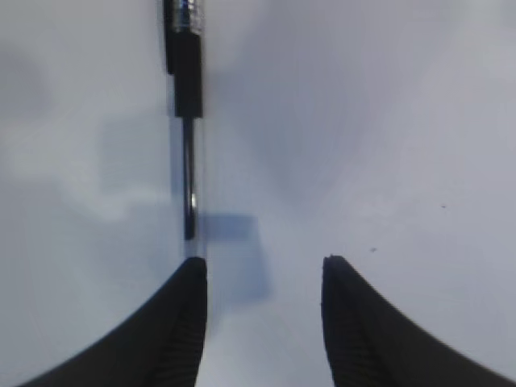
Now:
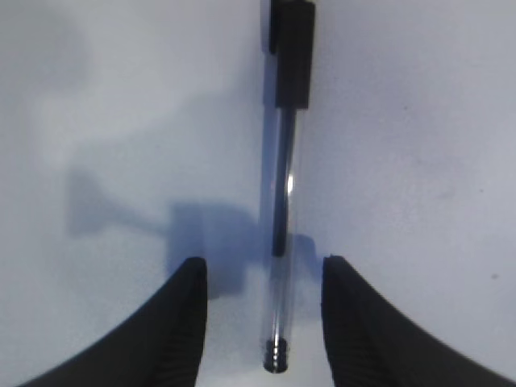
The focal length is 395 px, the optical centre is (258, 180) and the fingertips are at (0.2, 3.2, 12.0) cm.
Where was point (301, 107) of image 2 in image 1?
[197, 117]
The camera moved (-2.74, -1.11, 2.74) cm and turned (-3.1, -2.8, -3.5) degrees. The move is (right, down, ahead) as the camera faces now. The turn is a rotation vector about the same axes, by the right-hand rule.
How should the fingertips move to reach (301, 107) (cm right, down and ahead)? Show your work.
In image 1: (197, 117)
Lens distortion: small
With the camera's turn undone = (197, 117) rotated by (3.1, 2.8, 3.5) degrees = (221, 92)
Shift in x = 221 - 301 = -80 px
Pixels from centre = 221 - 258 = -37 px
Depth = (focal length × move right - pixels from centre × move ahead) / shift = (395 × (-2.74) - (-37) × 2.74) / (-80) = (-1082.3 - (-101.38)) / (-80) = -980.92 / (-80) = 12.3 cm
Right of the camera = (x - centre x) × depth / focal length = (301 - 258) × 12.3 / 395 = 1.3 cm
Down from the camera = (y - centre y) × depth / focal length = (107 - 180) × 12.3 / 395 = -2.3 cm
From the fingertips = (right, down, depth) - fingertips = (1.3, -2.3, 12.3) - (0.2, 3.2, 12.0) = (1.1, -5.5, 0.3) cm
If I closed now, would that point be between the fingertips? no
